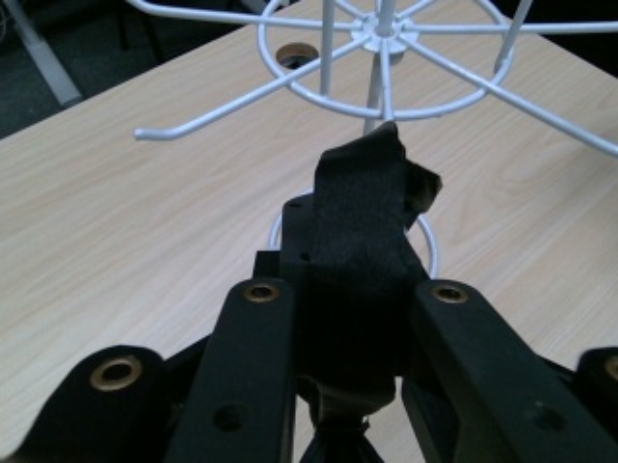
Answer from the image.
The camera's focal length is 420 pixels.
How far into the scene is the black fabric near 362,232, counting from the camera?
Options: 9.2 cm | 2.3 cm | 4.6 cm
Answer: 9.2 cm
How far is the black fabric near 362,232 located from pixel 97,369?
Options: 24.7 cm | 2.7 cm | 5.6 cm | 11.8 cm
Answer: 5.6 cm
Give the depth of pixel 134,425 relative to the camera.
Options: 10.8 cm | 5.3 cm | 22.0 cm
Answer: 5.3 cm
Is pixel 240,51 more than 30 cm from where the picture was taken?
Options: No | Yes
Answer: Yes
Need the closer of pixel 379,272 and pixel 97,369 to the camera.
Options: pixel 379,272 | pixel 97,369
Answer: pixel 97,369
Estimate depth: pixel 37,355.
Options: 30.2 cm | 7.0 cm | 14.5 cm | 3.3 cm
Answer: 30.2 cm
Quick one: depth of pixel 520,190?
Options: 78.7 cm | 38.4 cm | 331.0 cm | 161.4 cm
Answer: 38.4 cm
